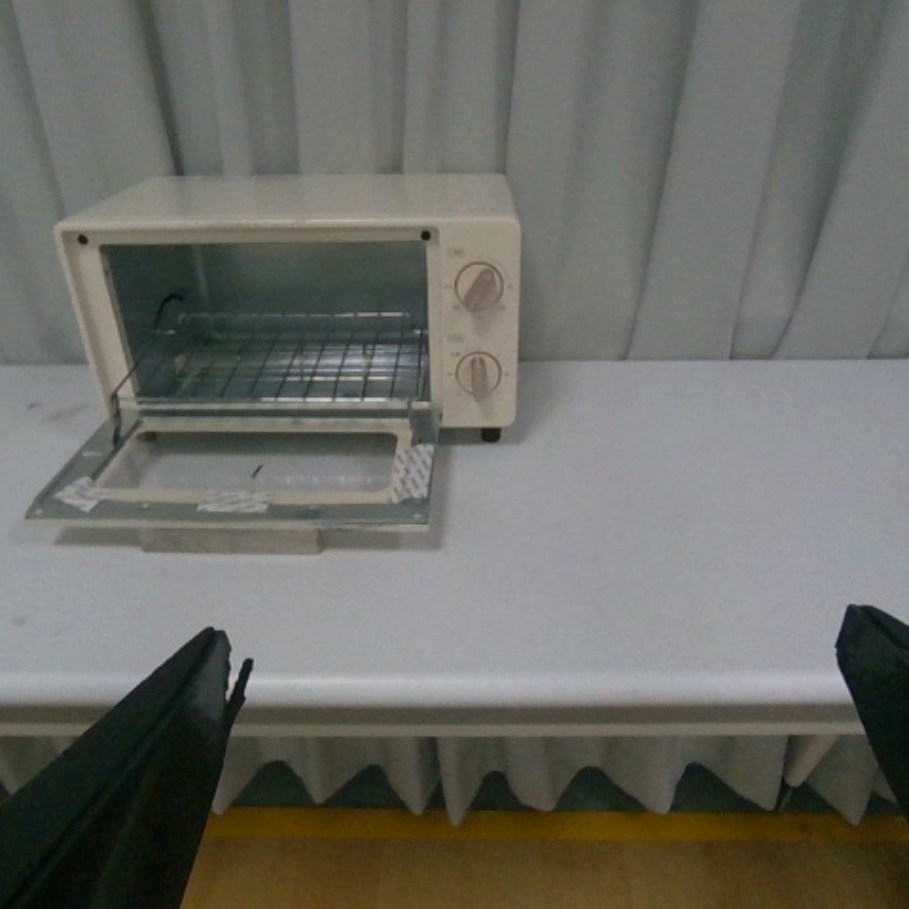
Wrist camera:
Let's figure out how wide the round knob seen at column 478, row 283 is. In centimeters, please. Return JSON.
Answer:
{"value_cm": 3.6}
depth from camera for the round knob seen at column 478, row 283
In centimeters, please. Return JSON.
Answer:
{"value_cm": 58.4}
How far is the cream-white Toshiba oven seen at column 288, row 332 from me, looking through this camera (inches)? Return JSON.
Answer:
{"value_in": 30.9}
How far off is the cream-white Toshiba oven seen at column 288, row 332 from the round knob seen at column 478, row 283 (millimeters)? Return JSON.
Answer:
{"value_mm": 275}
